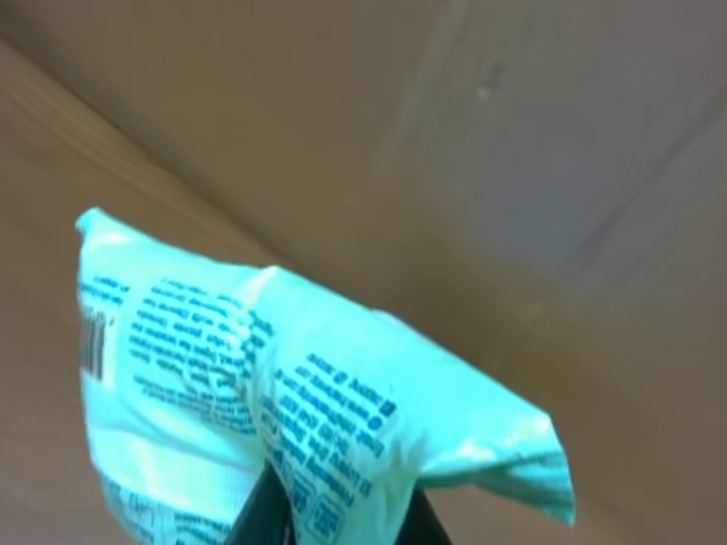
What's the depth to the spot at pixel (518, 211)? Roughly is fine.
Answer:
roughly 34 cm
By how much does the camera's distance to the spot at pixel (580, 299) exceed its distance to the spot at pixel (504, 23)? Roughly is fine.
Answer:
roughly 5 cm
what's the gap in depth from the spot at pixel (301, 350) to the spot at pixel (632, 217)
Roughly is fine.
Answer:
roughly 22 cm
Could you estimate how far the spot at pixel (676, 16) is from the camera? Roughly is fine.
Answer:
roughly 26 cm
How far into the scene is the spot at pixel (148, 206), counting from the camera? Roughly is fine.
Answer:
roughly 47 cm
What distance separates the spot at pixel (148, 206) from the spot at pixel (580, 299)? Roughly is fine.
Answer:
roughly 34 cm
